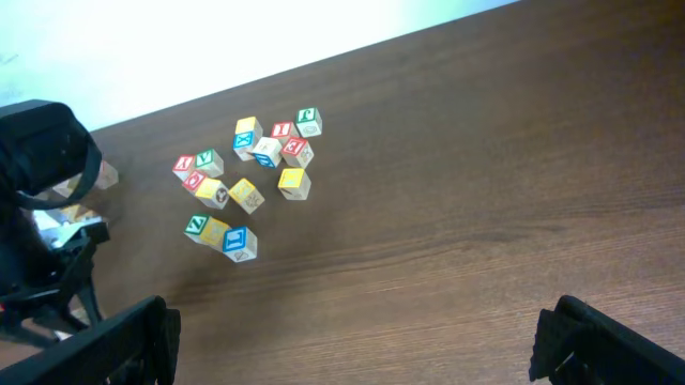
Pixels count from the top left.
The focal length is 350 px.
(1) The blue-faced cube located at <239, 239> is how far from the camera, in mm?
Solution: 420 millimetres.
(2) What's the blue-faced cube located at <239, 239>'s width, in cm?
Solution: 4.0 centimetres.
